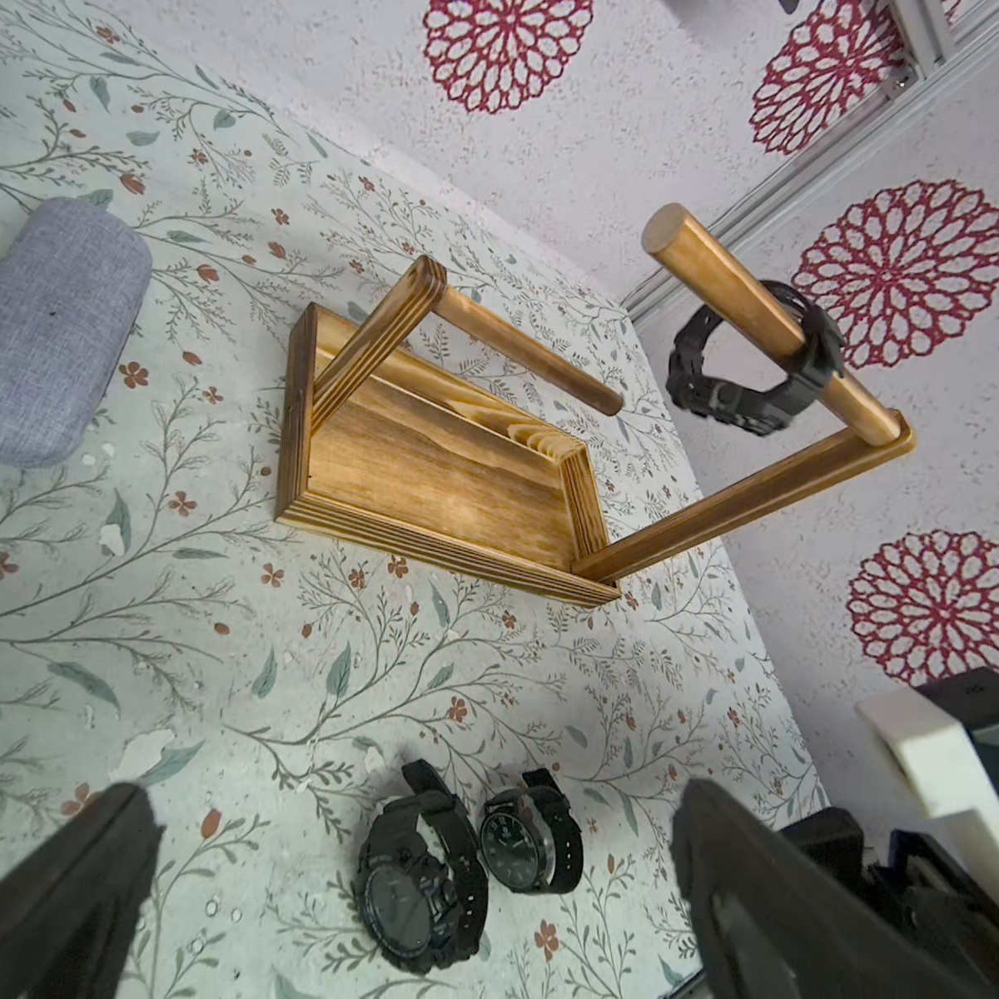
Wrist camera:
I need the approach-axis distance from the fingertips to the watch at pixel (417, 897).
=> Around 9.3 centimeters
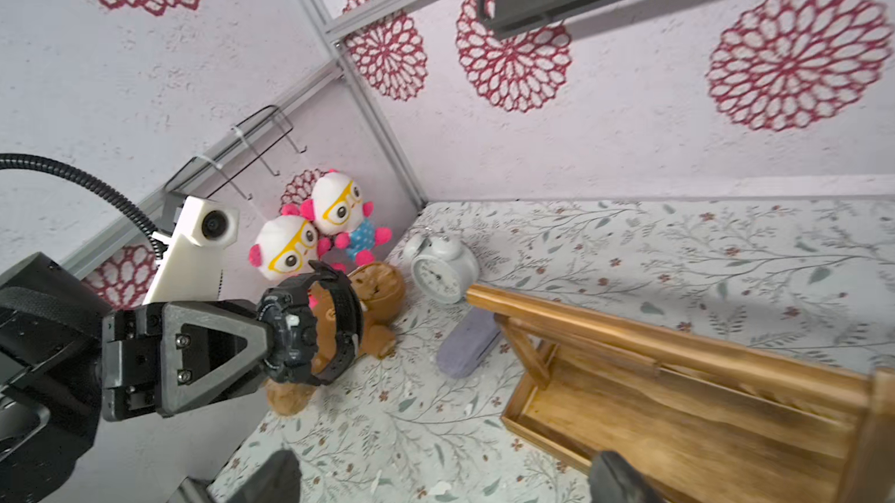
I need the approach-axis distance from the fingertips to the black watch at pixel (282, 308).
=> Around 14.3 centimeters
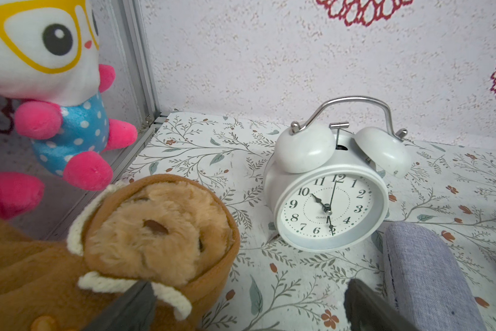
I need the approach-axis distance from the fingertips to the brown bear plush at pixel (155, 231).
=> Around 3.8 centimeters
